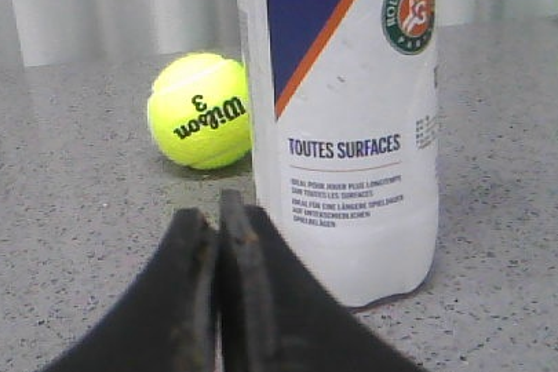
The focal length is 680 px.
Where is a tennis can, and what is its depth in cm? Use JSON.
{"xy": [342, 61], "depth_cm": 22.4}
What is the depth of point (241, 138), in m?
0.369
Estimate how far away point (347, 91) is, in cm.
22.8
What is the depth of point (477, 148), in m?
0.385
